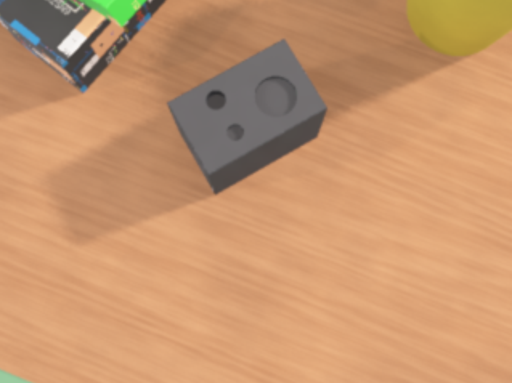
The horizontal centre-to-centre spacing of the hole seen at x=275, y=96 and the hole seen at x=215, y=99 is 2.7cm.
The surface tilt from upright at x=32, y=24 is 90°.
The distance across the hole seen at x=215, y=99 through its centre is 0.9cm.
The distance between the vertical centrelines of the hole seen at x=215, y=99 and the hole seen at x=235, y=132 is 1.8cm.
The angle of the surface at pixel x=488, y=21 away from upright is 6°.
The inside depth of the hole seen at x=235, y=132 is 0.3cm.
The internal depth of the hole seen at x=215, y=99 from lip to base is 0.7cm.
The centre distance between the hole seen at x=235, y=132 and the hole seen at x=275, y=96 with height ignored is 2.5cm.
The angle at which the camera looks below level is 81°.
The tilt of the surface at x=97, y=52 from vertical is 0°.
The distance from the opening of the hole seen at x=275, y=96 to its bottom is 0.3cm.
